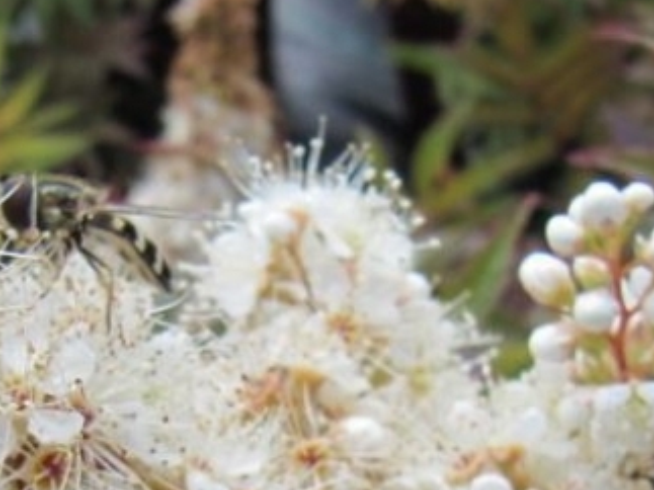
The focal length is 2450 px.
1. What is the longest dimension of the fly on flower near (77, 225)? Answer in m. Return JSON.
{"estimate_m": 0.011}
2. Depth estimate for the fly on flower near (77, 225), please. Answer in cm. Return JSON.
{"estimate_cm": 14.4}
